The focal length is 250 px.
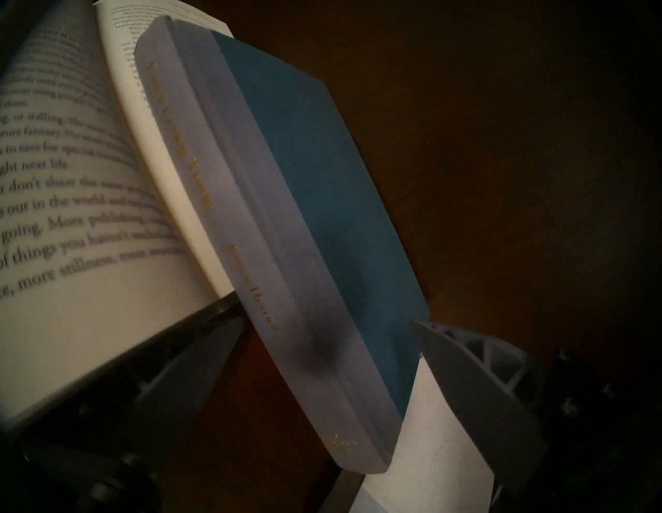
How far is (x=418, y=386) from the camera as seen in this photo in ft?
0.646

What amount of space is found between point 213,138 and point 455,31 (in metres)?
0.200

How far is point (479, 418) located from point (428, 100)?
0.212 metres

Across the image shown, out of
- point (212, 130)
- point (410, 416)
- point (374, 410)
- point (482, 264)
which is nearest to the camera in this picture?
point (212, 130)

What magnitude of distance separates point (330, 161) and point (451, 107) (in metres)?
0.109

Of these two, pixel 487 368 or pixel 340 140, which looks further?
pixel 340 140

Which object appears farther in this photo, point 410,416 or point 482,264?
point 482,264

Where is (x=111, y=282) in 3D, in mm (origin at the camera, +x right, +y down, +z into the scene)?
(-59, 8, 61)

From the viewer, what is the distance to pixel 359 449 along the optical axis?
0.360ft

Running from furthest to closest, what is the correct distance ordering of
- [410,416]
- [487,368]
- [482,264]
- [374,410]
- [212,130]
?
[482,264] → [410,416] → [374,410] → [212,130] → [487,368]

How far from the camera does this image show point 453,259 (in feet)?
0.724

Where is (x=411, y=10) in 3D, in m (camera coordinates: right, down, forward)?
(0.068, -0.194, 0.163)

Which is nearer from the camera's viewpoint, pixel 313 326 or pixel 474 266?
pixel 313 326

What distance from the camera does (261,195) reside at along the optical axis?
100 millimetres

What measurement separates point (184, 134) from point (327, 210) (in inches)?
3.06

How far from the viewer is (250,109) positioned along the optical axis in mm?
114

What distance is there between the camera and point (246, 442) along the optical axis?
10.9cm

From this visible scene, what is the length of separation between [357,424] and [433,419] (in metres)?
0.133

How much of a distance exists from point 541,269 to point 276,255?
218 mm

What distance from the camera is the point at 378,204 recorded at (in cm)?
22.0

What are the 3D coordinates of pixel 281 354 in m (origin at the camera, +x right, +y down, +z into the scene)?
(-0.019, 0.043, 0.106)

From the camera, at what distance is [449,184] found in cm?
20.2

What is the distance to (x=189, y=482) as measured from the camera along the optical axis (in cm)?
8.4
